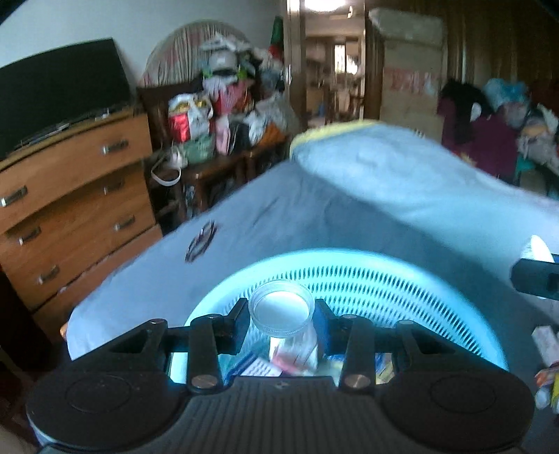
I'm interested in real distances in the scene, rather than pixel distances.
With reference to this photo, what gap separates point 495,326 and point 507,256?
184 mm

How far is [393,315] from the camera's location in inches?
13.72

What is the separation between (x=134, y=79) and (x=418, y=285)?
1672mm

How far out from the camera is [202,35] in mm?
1357

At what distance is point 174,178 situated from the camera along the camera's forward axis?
3.982 ft

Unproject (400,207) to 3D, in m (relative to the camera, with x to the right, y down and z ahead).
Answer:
(0.306, -0.093, 0.636)

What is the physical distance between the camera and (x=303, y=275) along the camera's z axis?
1.178 feet

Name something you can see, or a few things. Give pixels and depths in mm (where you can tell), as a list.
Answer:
- wooden dresser (70,196): 755 mm
- light blue slotted basket (367,279): 366 mm
- cluttered side table (205,170): 1313 mm
- blue sheet (280,217): 673 mm
- pale pillow (402,175): 699 mm
- clear round lid (281,305)

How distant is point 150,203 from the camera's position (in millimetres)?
1132

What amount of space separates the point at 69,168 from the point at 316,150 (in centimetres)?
92.5

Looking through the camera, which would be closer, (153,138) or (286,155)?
(153,138)

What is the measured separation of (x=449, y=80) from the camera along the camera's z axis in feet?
4.064

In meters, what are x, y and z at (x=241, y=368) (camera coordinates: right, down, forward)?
(-0.050, 0.148, 0.281)

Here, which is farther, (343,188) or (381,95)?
(381,95)

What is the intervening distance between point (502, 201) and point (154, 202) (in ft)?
4.830

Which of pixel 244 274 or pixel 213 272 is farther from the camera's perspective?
pixel 213 272

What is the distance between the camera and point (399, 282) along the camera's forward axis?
0.348 m

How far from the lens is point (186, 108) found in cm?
122.3
